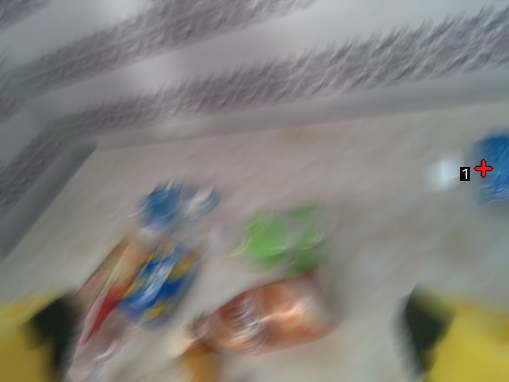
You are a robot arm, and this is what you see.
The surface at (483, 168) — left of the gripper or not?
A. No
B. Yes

A.

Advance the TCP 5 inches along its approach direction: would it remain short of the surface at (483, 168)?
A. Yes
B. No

A.

